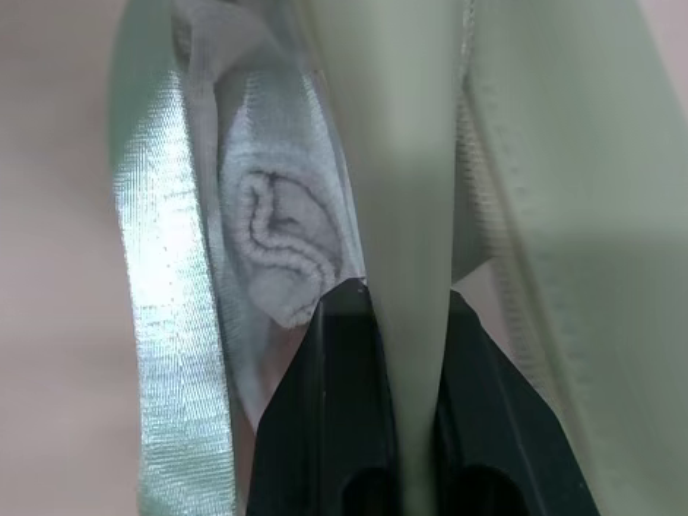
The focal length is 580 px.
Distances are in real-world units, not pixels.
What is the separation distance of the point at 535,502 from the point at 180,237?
0.072 meters

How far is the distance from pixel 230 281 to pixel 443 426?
60mm

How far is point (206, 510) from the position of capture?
9.4 cm

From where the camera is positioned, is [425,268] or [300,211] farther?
[300,211]

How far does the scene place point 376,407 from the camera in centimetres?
6.4

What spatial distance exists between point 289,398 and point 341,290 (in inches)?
0.63

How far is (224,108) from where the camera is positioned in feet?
0.370

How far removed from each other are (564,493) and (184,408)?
2.39 inches

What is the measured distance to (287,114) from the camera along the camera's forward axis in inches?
4.41

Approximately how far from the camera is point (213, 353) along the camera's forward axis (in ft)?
0.324

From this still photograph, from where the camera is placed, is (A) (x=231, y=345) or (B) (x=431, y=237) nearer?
(B) (x=431, y=237)

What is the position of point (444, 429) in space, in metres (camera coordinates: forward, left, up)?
(0.063, -0.011, -0.019)

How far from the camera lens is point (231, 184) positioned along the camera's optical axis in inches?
4.42

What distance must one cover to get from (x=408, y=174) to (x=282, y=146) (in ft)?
0.162

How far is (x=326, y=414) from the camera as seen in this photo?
6.3 cm

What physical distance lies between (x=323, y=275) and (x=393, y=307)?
0.044m

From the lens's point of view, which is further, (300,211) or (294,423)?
(300,211)

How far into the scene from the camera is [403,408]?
6.7cm

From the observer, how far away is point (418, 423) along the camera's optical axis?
0.067 meters

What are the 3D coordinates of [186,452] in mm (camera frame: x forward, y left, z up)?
(95, 26, -32)

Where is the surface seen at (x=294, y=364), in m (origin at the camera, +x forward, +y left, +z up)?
(0.072, 0.006, -0.013)
